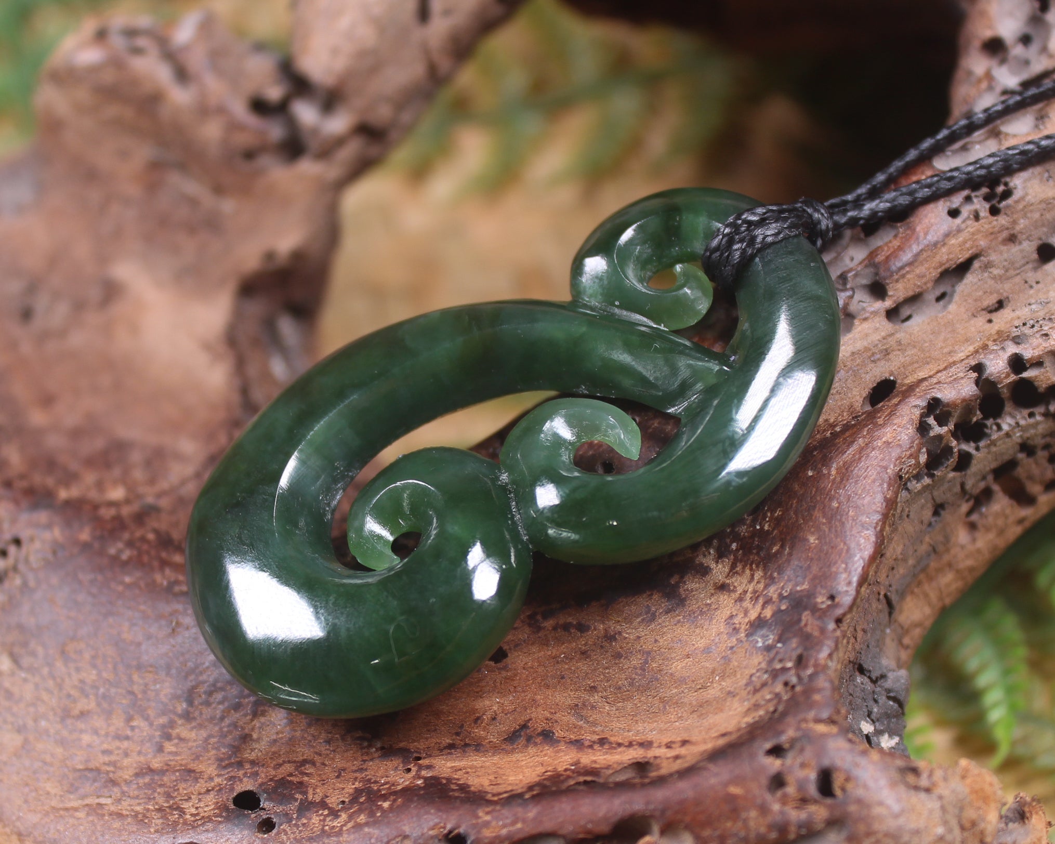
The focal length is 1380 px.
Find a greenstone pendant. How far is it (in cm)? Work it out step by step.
Location: (535, 474)
Edges: (202, 632), (825, 278)
Size in pixels = sqrt((825 - 202)**2 + (632 - 278)**2) = 717 px
Physical size ~ 4.6 cm
Depth = focal length * physical size / size in pixels = 1380 * 4.6 / 717 = 8.9 cm
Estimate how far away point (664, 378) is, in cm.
9.2
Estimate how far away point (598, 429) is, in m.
0.090
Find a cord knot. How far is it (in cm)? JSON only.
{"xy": [763, 235], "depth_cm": 9.3}
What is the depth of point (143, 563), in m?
0.103
